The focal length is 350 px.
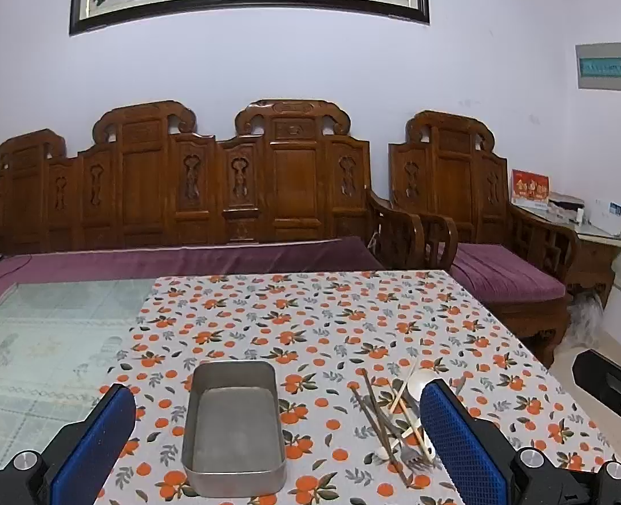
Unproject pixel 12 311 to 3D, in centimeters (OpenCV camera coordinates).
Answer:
(-79.4, 13.8, 68.2)

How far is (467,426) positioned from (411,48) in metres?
1.843

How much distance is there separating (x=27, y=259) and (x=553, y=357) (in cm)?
258.3

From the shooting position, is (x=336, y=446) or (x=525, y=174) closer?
(x=336, y=446)

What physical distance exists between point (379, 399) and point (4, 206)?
6.586ft

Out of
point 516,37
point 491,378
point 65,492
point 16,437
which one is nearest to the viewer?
point 65,492

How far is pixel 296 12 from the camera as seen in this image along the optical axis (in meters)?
1.395

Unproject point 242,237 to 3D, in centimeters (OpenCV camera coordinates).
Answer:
(-30.3, -7.0, 155.4)

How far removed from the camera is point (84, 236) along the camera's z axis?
57.23 inches

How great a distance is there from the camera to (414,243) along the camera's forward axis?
107.1 centimetres

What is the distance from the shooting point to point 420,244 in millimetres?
1071

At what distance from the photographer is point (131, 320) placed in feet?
2.295

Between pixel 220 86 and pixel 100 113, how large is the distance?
0.610 m

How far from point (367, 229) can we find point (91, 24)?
5.700ft

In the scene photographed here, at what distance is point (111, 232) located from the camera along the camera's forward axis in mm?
1472

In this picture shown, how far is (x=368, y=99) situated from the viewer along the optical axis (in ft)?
5.135

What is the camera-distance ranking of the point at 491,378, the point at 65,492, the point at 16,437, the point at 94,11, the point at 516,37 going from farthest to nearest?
the point at 516,37 → the point at 94,11 → the point at 491,378 → the point at 16,437 → the point at 65,492

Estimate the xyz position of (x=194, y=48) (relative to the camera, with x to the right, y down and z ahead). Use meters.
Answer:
(-0.511, -0.973, 1.389)

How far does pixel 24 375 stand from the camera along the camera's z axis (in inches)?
18.75

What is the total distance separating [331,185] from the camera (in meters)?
1.591

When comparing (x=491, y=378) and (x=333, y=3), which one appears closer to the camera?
(x=491, y=378)

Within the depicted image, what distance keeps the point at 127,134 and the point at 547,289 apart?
1.937 metres

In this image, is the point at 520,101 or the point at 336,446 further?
the point at 520,101
